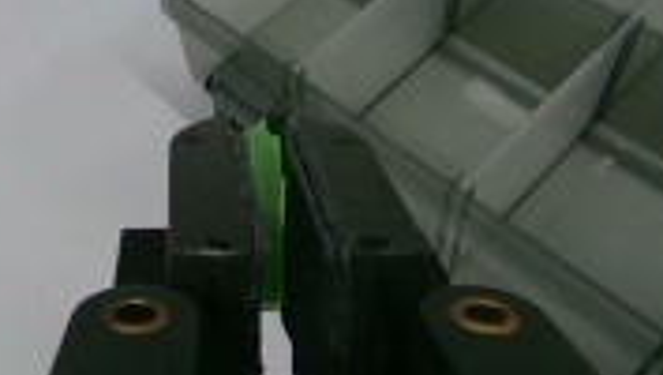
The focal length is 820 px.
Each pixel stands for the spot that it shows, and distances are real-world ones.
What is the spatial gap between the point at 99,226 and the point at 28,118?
48 millimetres

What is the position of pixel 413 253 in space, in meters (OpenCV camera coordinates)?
(0.007, 0.006, 0.074)

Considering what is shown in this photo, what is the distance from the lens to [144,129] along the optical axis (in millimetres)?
236

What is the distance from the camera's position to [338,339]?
0.248 feet

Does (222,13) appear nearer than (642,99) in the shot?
No

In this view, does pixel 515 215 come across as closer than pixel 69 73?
Yes

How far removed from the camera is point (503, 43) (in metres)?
0.236

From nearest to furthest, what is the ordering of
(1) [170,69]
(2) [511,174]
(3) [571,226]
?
1. (2) [511,174]
2. (3) [571,226]
3. (1) [170,69]

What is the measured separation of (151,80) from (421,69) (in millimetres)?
81

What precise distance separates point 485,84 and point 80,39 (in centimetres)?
12.7

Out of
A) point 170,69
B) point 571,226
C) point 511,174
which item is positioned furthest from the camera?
point 170,69

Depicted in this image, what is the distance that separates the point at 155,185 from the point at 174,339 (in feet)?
0.550

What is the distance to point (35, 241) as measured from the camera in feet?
0.711

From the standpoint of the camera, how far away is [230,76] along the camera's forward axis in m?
0.206

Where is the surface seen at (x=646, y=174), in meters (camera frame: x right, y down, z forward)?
(0.079, -0.004, 0.226)

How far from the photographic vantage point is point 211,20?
7.98 inches

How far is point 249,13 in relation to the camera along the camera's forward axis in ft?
0.815

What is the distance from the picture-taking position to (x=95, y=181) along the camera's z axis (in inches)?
8.93

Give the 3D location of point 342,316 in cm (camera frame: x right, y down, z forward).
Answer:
(0.1, 1.1, 7.5)

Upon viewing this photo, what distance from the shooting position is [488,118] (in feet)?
0.773

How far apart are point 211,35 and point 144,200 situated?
5.1 cm

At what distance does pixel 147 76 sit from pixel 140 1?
3.4 cm
